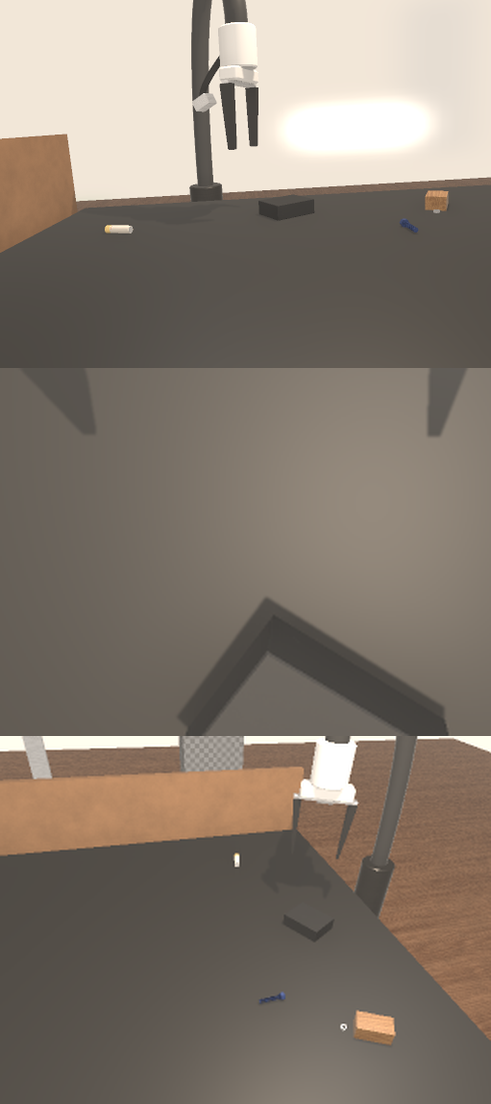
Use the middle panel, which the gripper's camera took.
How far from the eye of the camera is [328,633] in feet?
0.813

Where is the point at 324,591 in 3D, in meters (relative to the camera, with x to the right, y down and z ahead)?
(0.030, 0.015, 0.241)

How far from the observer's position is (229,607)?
0.817ft

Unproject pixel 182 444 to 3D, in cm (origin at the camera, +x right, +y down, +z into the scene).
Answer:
(-2.1, -3.7, 22.7)

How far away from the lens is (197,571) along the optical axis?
0.803 ft

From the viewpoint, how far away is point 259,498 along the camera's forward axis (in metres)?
0.230

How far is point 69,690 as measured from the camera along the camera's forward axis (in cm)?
27.4

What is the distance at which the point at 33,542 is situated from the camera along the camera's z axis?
249 millimetres

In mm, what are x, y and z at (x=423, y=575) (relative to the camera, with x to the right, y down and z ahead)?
(67, 9, 233)

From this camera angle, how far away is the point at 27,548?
0.250m

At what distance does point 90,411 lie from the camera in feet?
0.745

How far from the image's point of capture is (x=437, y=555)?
9.04 inches
